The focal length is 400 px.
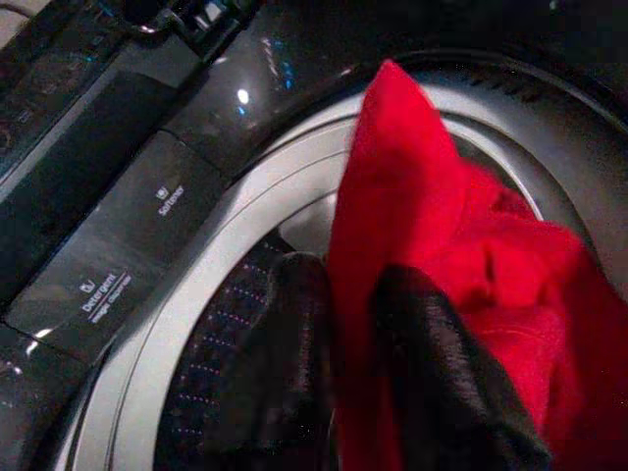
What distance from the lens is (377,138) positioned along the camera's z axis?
0.279 feet

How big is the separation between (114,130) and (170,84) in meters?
0.05

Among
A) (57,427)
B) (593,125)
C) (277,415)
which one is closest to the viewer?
(277,415)

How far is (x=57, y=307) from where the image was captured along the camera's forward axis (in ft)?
0.95

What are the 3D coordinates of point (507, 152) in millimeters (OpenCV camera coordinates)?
(133, -59, 280)

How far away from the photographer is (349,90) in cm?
35.3

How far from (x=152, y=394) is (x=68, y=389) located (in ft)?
0.23

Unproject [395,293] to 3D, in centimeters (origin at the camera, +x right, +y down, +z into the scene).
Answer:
(1.5, 1.1, 7.6)

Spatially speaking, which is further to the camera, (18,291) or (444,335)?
(18,291)

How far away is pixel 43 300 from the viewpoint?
0.28m

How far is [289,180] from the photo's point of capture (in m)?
0.41

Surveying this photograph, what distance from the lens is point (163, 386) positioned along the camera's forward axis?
361 mm

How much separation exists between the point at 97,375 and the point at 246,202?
202mm

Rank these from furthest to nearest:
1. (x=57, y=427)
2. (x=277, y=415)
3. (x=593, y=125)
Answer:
(x=57, y=427) → (x=593, y=125) → (x=277, y=415)

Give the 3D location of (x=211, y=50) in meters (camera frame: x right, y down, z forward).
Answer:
(-0.084, -0.145, 0.310)

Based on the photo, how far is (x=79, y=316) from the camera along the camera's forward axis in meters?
0.30

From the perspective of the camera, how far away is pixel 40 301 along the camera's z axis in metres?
0.28

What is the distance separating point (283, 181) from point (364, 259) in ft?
1.11

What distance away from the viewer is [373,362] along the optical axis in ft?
0.26

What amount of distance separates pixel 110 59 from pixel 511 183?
28.7 cm

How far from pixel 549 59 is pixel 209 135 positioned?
0.835ft

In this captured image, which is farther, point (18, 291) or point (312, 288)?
point (18, 291)

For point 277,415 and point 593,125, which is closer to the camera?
point 277,415
